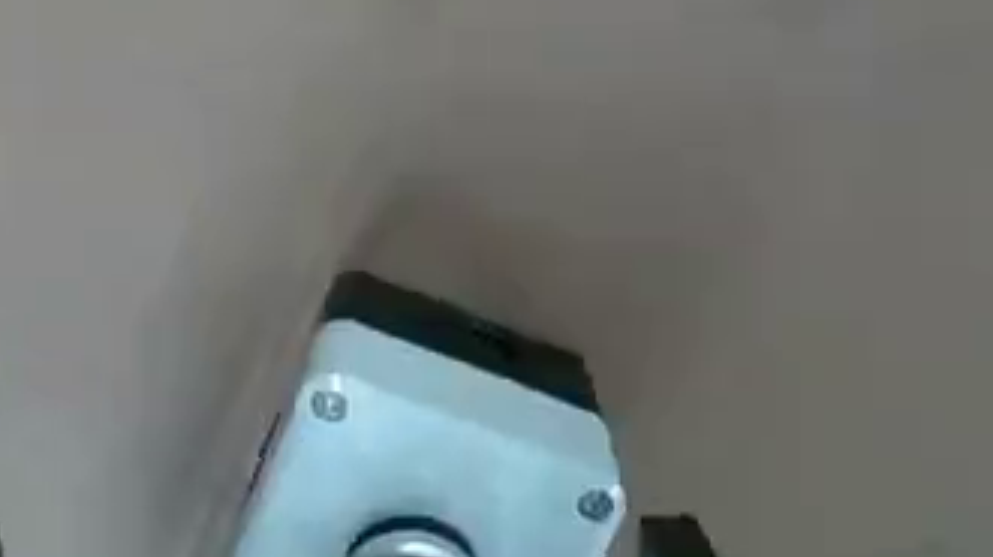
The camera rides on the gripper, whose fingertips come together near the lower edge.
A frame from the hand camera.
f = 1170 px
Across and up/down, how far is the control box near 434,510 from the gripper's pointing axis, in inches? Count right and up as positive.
(0.6, -1.2)

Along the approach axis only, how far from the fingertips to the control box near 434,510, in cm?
7.4

